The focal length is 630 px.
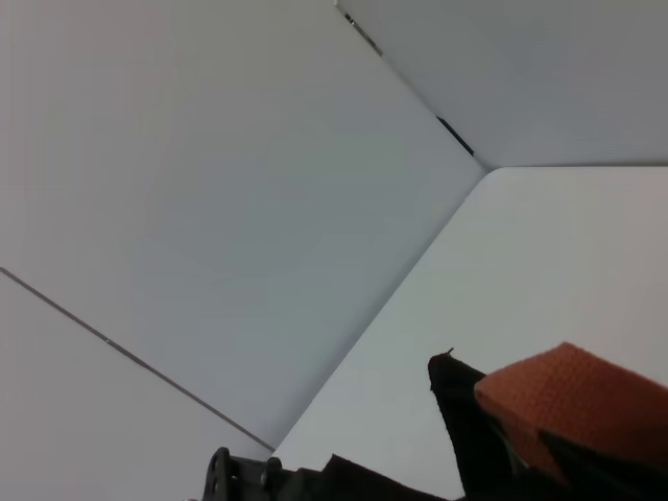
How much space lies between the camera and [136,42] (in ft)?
1.937

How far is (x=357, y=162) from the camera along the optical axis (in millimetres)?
690

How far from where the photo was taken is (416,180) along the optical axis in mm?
718

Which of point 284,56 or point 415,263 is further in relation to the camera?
point 415,263

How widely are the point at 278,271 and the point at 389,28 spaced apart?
0.273 metres

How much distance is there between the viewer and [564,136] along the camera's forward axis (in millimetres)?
585

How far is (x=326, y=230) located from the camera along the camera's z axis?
68.7cm

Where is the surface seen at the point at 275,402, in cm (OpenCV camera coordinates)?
(-7.3, 16.5, 69.5)

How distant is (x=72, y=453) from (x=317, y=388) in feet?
0.834

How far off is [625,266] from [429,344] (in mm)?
191

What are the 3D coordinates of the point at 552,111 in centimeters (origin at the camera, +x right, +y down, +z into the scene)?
(18.6, -12.4, 56.1)

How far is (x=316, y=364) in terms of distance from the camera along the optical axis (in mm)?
705

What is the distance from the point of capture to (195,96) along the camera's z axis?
617 millimetres

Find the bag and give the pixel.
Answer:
[460,412]

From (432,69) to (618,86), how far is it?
206 mm

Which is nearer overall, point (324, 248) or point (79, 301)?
point (79, 301)

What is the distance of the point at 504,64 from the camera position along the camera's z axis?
1.802 ft
